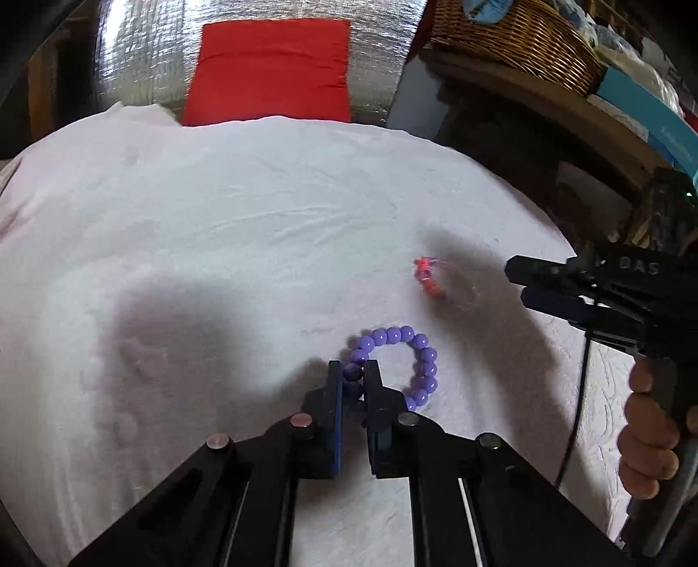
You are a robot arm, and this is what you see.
**Question:** In three-dimensional space, how far apart are pixel (324,519) and pixel (480,178)? Measure in cm.
**Answer:** 50.4 centimetres

**Question:** the depth at the white embossed cloth at (217,261)? Measure in cm.
**Answer:** 16.6 centimetres

